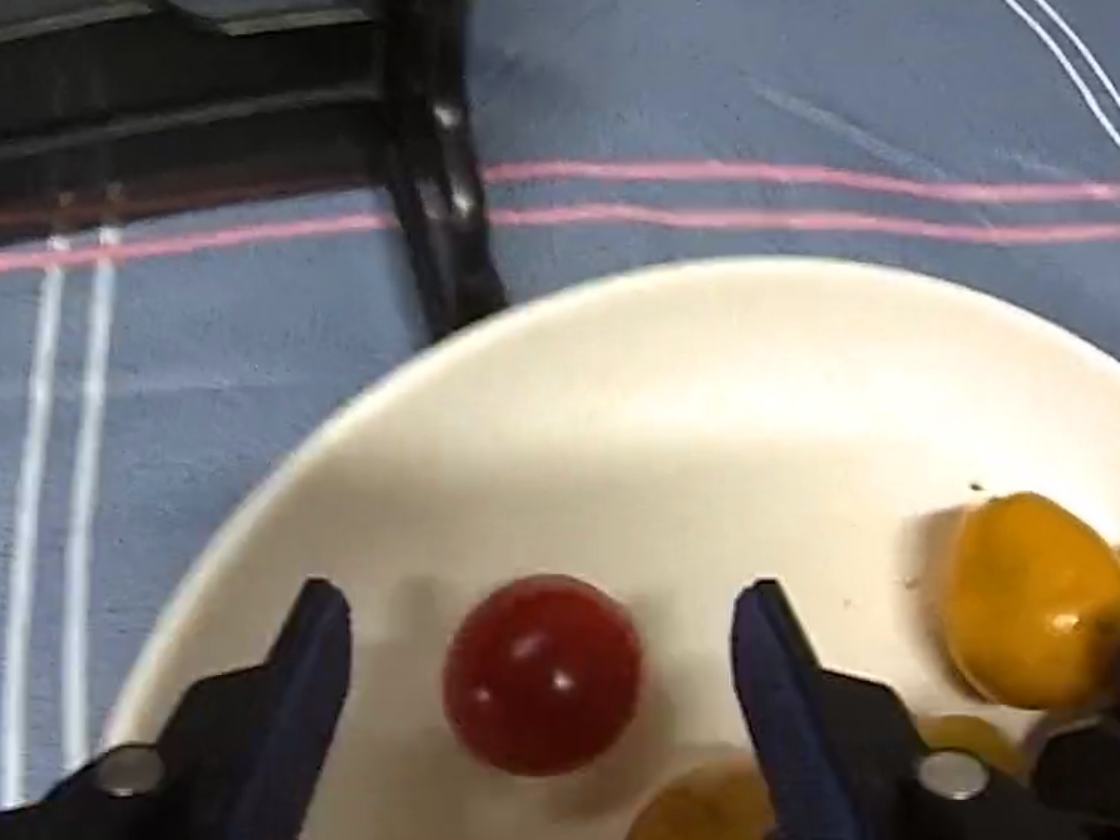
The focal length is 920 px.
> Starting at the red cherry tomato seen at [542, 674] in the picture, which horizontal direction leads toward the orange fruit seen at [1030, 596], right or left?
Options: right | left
right
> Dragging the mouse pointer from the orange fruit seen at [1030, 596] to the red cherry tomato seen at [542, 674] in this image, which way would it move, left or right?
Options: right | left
left
